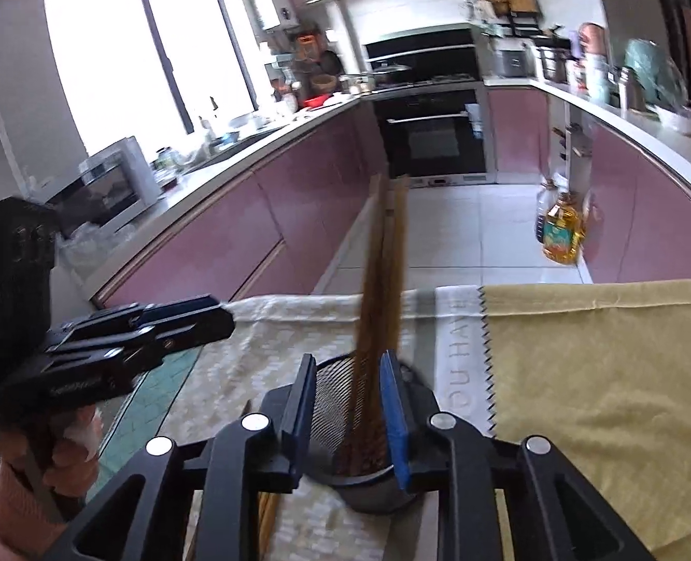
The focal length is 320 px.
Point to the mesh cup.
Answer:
[339,424]

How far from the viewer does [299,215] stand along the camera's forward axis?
4.535 ft

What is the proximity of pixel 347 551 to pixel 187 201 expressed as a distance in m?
0.887

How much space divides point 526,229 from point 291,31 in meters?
2.341

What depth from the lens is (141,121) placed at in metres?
1.213

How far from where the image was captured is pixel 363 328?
0.586ft

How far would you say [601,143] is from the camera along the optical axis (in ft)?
2.505

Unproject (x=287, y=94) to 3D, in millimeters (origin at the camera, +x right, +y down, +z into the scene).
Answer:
(-412, -1336, 1981)

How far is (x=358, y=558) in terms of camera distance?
0.159 meters

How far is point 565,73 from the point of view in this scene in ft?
3.873

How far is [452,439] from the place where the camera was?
70 mm

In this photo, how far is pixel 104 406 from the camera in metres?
0.334

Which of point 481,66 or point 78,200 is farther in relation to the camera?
point 481,66

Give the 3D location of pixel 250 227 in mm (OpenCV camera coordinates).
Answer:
(-334, -185, 1071)

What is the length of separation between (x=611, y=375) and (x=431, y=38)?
2585mm

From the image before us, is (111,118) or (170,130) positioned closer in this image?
(111,118)

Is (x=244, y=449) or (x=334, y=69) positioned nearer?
(x=244, y=449)

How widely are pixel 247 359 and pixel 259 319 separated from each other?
0.185 ft
